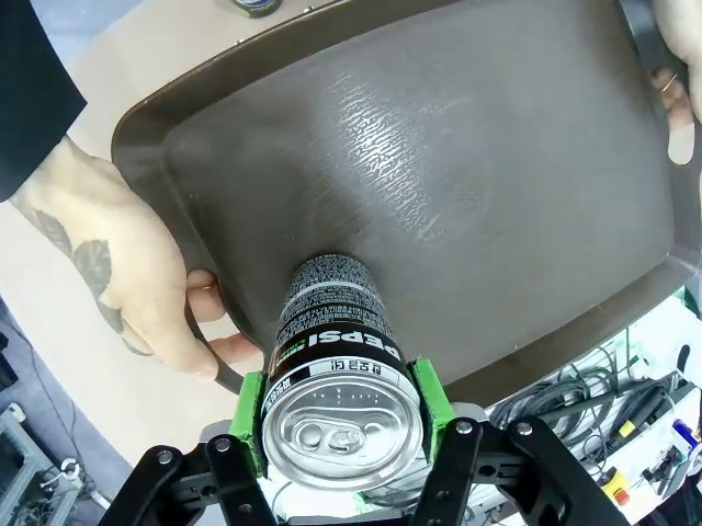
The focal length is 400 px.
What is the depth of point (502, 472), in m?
0.106
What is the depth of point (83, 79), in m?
0.348
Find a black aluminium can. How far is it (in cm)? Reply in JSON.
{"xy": [340, 411], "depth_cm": 12.3}
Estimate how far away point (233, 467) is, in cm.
10.2
